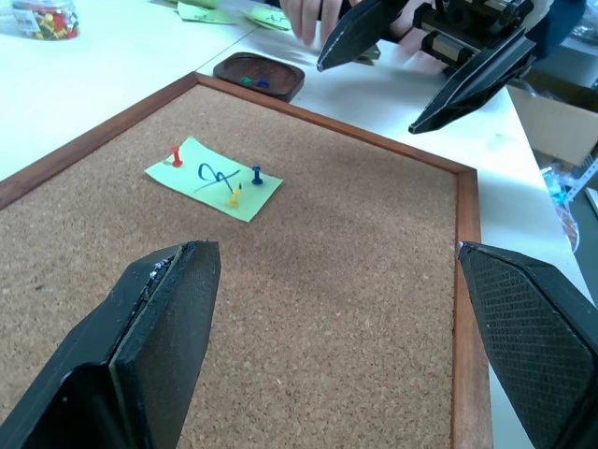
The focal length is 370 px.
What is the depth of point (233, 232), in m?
0.228
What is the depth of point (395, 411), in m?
0.166
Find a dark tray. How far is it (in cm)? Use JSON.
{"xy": [280, 93], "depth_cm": 37.6}
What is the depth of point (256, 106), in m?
0.347
